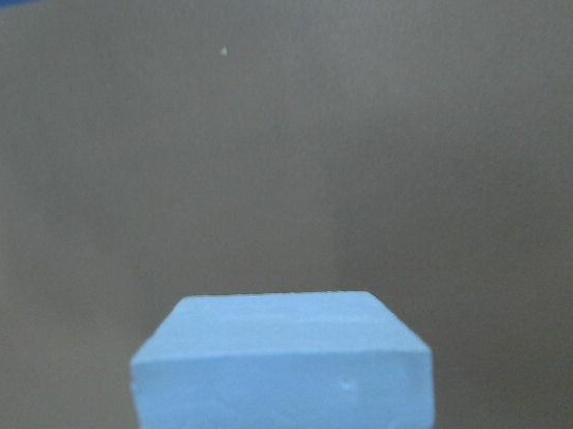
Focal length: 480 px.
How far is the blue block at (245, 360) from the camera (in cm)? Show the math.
Actual size ~ 6.2 cm
Opposite edges: (132, 360), (431, 360)
Apparent size = 431 - 132 = 299 px
Distance from the camera = focal length * actual size / apparent size = 480 * 6.2 / 299 = 10.0 cm
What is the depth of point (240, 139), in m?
0.20
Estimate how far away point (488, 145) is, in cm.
19.0
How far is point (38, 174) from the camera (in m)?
0.21
